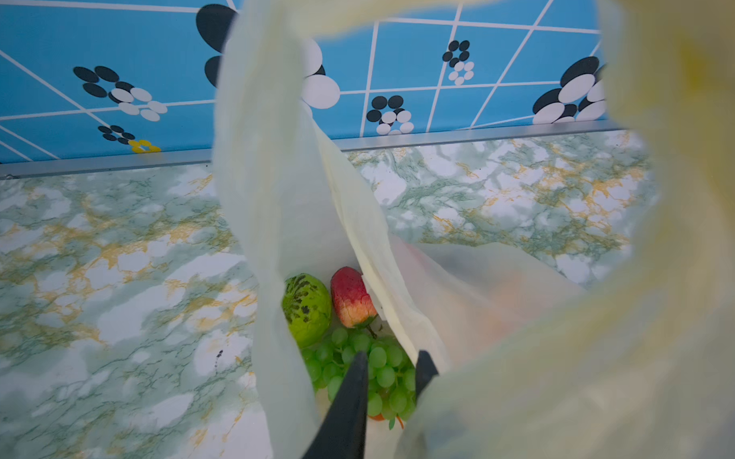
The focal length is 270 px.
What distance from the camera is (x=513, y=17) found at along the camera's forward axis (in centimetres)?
31.7

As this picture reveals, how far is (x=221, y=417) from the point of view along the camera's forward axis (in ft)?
1.014

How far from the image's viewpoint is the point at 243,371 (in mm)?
324

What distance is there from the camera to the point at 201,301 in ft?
1.142

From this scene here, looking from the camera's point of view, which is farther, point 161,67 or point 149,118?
point 149,118

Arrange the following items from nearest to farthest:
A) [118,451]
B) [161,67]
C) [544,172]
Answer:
[118,451] → [161,67] → [544,172]

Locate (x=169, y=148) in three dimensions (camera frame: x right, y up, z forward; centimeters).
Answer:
(-31.2, 12.2, 44.4)

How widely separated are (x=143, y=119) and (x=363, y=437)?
0.490 meters

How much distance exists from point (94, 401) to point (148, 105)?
0.331 m

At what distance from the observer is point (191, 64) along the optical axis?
33.4 cm

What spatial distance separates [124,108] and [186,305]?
0.262m

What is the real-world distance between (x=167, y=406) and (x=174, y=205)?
0.228m

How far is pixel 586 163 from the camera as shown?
1.422ft

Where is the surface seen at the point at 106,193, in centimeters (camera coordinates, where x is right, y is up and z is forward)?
(-35.9, 4.9, 39.6)

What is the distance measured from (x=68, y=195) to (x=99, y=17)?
235 mm

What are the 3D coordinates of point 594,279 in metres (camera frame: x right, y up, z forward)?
(0.323, -0.066, 0.365)

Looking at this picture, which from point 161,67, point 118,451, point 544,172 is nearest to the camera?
point 118,451

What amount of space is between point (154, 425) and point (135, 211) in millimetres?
247

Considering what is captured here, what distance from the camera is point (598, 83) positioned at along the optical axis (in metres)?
0.422

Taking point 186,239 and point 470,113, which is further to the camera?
point 470,113

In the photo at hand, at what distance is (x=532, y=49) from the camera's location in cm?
35.9

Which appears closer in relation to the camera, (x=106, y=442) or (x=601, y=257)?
(x=106, y=442)

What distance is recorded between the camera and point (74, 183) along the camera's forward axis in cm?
40.1
